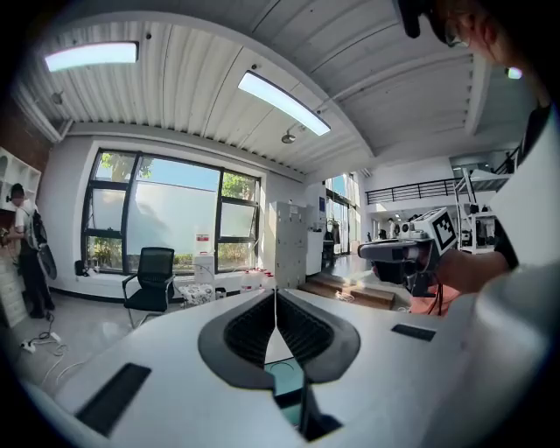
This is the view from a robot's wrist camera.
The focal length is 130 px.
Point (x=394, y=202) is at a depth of 18.8 feet.
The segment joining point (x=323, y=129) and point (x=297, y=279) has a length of 8.8 feet.
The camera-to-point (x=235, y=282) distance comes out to 7.4 feet.
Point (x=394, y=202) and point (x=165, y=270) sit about 29.8 feet from each other.
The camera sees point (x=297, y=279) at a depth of 8.8 feet.
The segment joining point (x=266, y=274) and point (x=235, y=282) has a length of 1.9 feet.
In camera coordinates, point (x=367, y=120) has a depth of 4.6 feet.
